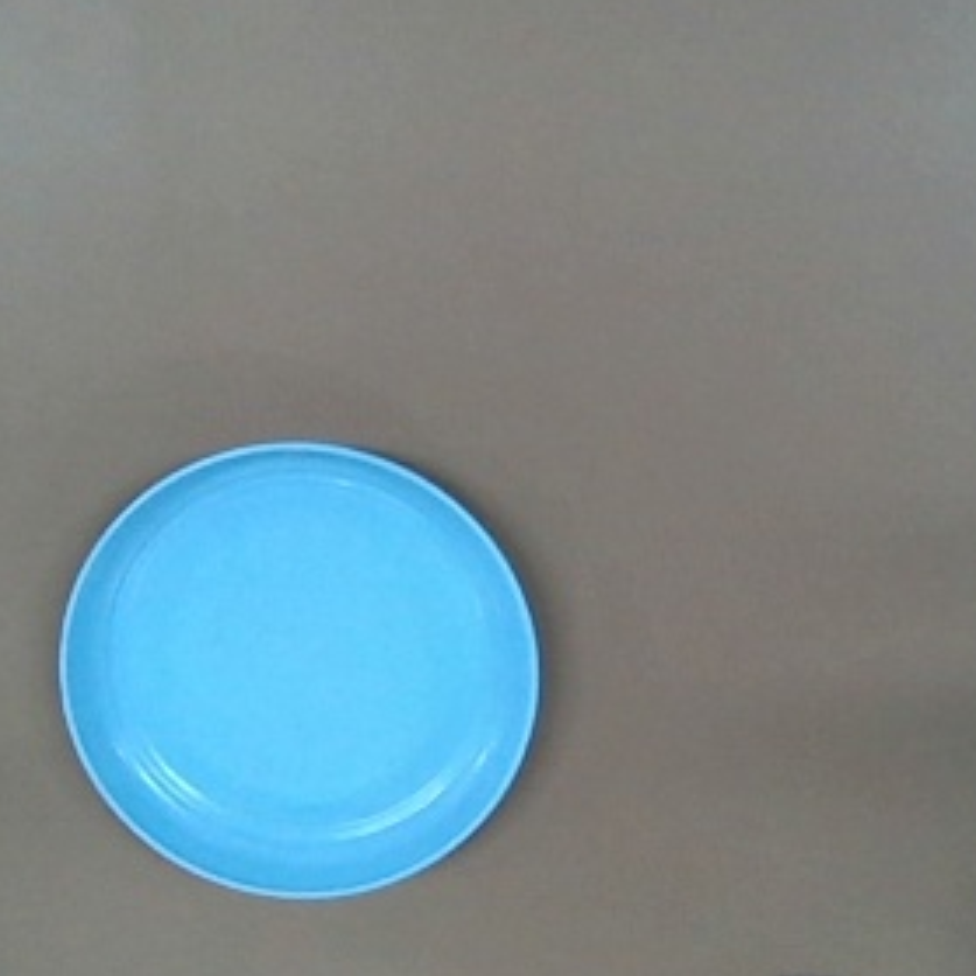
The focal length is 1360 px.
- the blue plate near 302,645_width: 19.9 centimetres
